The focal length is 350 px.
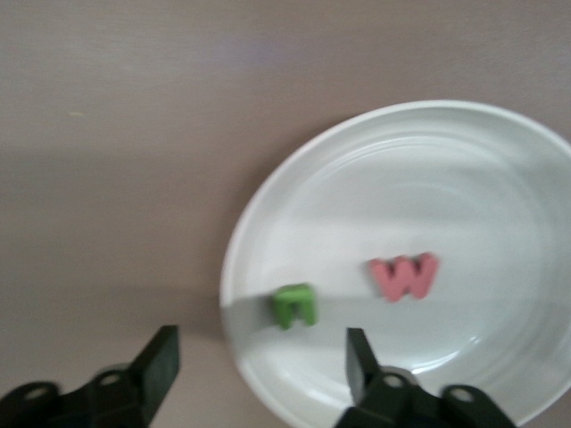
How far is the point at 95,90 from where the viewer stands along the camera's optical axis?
0.18m

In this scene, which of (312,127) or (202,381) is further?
(202,381)

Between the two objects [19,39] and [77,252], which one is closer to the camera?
[19,39]

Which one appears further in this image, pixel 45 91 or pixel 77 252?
pixel 77 252

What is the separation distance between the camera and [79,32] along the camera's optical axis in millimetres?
169

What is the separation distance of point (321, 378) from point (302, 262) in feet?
0.25

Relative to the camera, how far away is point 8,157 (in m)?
0.18

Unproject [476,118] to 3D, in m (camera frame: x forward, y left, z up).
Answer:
(0.156, -0.086, 0.044)

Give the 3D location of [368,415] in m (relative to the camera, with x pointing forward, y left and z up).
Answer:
(0.089, -0.021, -0.052)

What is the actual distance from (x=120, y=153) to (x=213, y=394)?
16.1 centimetres

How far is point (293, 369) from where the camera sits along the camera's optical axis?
0.20 m

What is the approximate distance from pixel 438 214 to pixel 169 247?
15.0 cm

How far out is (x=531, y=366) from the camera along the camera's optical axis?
7.68 inches

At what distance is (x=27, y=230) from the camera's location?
0.20 m

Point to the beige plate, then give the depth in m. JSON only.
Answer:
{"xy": [500, 160], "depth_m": 0.168}

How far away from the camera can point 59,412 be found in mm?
102

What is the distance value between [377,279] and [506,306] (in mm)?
77

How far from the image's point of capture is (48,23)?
168 millimetres
